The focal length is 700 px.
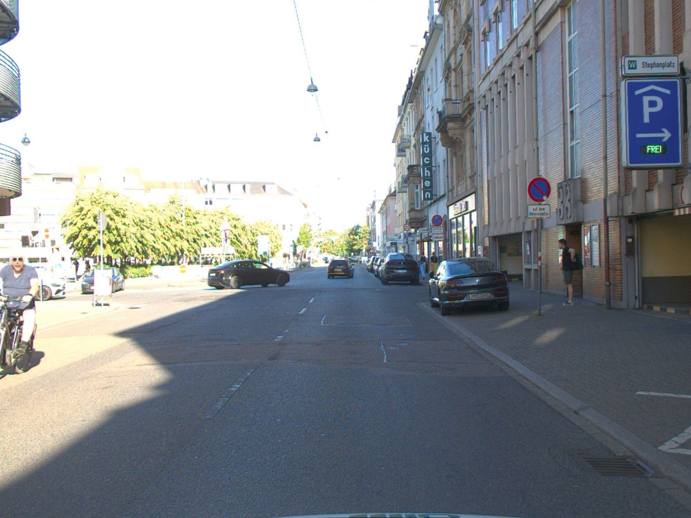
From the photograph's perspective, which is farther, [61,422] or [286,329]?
[286,329]

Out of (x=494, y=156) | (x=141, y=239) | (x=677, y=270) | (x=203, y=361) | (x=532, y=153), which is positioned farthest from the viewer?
(x=141, y=239)

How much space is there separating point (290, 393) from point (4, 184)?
1811 centimetres

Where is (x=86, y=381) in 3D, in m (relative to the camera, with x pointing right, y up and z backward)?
(-3.52, -1.58, -9.59)

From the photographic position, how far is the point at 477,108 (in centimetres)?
3406

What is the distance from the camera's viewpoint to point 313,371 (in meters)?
9.56

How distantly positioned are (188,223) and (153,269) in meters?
8.01

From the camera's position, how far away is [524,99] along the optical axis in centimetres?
2572

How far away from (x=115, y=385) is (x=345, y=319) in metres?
8.78

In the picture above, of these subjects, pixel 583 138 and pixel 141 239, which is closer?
pixel 583 138

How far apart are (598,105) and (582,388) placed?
11.7 metres

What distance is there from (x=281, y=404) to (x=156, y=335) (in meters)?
8.69

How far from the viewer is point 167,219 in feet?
243

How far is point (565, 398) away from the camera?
774 centimetres

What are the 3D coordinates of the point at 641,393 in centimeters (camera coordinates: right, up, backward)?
(325, -141, -756)

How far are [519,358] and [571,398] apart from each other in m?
3.12

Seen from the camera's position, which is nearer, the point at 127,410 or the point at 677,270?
the point at 127,410

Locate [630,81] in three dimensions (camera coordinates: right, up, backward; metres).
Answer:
(5.27, 3.13, -12.73)

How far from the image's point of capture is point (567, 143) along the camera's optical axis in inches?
821

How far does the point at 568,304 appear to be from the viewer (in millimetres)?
18253

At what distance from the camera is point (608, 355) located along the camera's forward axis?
10158mm

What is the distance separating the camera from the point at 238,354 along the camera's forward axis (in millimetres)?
11345

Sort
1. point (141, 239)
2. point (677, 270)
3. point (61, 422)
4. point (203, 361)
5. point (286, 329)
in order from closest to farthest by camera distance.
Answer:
1. point (61, 422)
2. point (203, 361)
3. point (286, 329)
4. point (677, 270)
5. point (141, 239)
